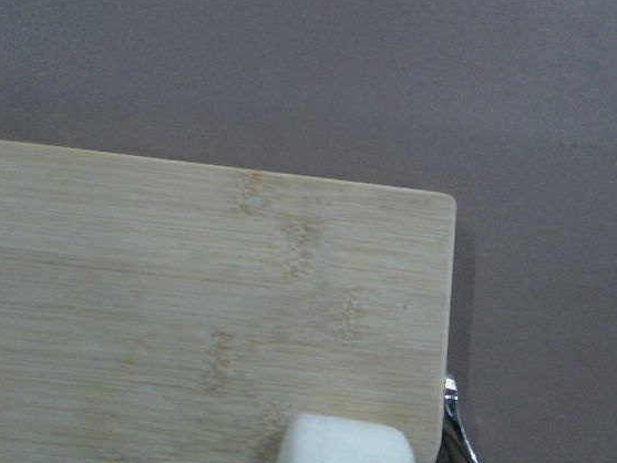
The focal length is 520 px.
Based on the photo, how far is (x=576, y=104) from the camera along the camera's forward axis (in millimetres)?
198

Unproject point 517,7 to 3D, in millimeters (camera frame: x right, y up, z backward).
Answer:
(83, 89, -203)

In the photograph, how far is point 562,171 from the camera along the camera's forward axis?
19.4 centimetres

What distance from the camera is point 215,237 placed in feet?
0.55

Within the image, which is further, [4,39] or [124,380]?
[4,39]

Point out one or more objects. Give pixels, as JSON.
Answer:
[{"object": "wire handle", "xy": [455, 441]}]

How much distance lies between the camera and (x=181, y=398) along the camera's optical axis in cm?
16.0

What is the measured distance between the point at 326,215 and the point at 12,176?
0.341 ft

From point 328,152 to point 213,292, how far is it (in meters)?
0.07

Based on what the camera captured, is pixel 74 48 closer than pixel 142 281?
No

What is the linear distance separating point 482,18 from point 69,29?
159mm

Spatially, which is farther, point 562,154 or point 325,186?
point 562,154

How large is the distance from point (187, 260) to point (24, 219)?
0.06 meters

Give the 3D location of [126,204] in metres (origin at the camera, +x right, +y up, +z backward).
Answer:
(-0.060, 0.009, -0.168)

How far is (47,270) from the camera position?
0.16 meters

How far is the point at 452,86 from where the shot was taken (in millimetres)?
196

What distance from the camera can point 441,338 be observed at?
0.546 feet

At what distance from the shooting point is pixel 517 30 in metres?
0.20
